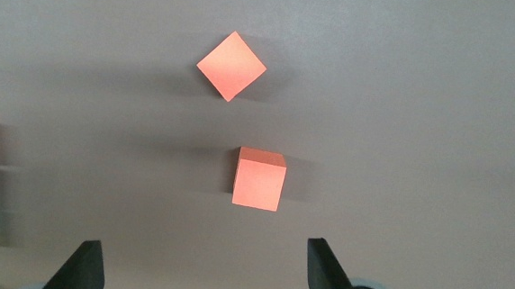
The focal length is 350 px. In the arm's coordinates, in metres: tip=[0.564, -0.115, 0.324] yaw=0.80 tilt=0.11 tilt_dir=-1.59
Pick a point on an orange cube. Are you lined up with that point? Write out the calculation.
Orange cube: at (261, 169)
Where the gripper would land: (236, 116)
Gap right in the image ~ 0.032 m
Gap up in the image ~ -0.058 m
Image right, in the arm's axes = (cos(yaw), sin(yaw)) = (cos(0.80), sin(0.80)) = (0.697, 0.717)
Image up, in the arm's axes = (-sin(yaw), cos(yaw)) = (-0.717, 0.697)
Move = gap right * image right + gap up * image up = 0.032 * (0.697, 0.717) + (-0.058) * (-0.717, 0.697) = (0.064, -0.017) m
Target = tip + move = (0.564, -0.115) + (0.064, -0.017) = (0.628, -0.132) m
Distance to move = sqrt(0.064**2 + (-0.017)**2) = 0.066 m
Lined up (within 0.02 m)? 0.066 >= 0.02, so no
